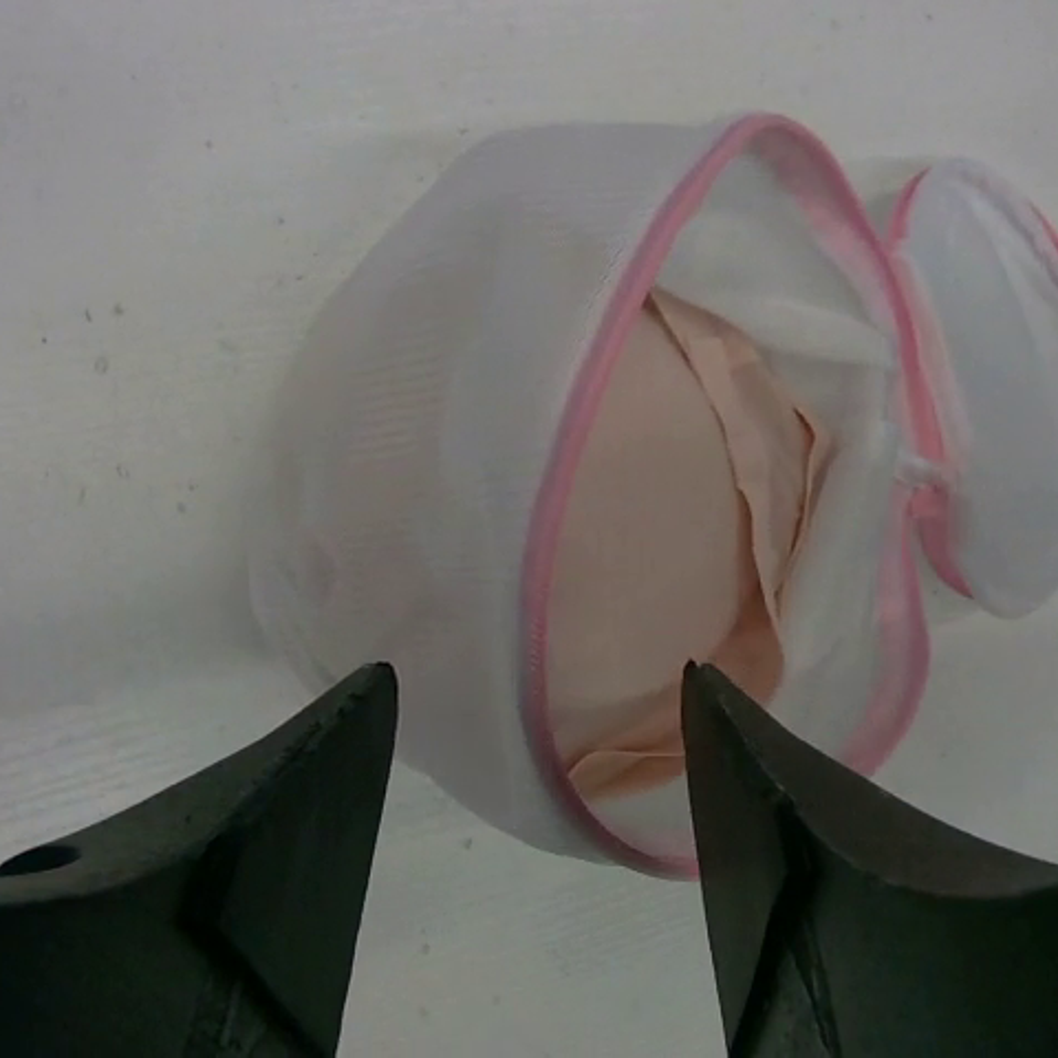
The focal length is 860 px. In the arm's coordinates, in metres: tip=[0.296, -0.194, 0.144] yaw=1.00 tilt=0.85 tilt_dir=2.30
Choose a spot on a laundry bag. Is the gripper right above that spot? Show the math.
Laundry bag: at (616, 424)
Where the gripper would land: (442, 600)
Offset right in the image: about 0.030 m
Offset up in the image: about 0.050 m
Image right, in the arm's axes = (cos(yaw), sin(yaw)) = (cos(1.00), sin(1.00)) = (0.540, 0.841)
Image up, in the arm's axes = (-sin(yaw), cos(yaw)) = (-0.841, 0.540)
Move = offset right * image right + offset up * image up = 0.030 * (0.540, 0.841) + 0.050 * (-0.841, 0.540) = (-0.026, 0.052) m
New position = tip + move = (0.296, -0.194) + (-0.026, 0.052) = (0.270, -0.142) m
Distance to move = sqrt((-0.026)^2 + 0.052^2) = 0.058 m
Lined up (within 0.02 m)? 0.058 >= 0.02, so no
